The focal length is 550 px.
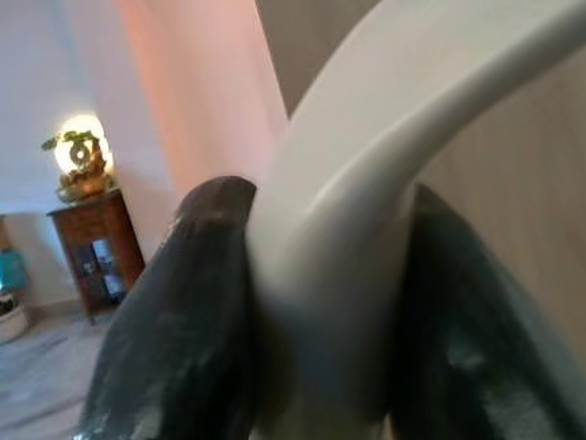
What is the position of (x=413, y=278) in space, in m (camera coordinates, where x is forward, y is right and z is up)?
(0.064, 0.013, -0.006)

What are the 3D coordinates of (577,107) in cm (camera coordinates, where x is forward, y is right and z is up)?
(79.6, 39.5, 15.8)

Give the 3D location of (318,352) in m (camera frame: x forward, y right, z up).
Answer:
(0.067, 0.003, -0.016)

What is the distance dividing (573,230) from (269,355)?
89.7 centimetres

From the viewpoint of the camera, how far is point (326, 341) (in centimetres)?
6.6

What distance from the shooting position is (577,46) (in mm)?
76

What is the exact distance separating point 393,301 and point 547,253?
0.90 metres

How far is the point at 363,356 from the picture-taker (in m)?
0.07

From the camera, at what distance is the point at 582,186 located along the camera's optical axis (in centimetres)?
83.6

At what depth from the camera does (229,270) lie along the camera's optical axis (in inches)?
2.44

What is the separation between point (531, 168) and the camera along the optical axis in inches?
32.95

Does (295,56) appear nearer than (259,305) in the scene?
No

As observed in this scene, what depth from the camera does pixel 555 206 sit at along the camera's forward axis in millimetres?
852

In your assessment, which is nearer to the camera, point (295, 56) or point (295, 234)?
point (295, 234)

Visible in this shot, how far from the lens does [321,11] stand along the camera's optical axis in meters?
0.81

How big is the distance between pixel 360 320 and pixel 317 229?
0.044 feet

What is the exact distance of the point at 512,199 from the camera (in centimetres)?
85.7
